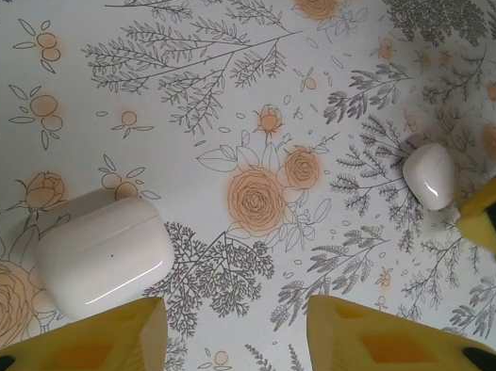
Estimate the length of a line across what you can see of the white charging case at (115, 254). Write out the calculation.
Physical span ≈ 5.7 cm
Edges: (45, 284), (166, 233)
Span in the image = √((166 − 45)² + (284 − 233)²) = 131 px
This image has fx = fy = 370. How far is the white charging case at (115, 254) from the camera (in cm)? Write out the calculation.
Distance from the camera = focal length × physical span ÷ span in the image = 370 × 5.7 ÷ 131 = 16.1 cm
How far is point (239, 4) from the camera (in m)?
0.252
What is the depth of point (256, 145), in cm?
23.4
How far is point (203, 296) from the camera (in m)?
0.201
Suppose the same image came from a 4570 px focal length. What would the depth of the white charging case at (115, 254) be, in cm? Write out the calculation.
Distance from the camera = focal length × physical span ÷ span in the image = 4570 × 5.7 ÷ 131 = 198.8 cm
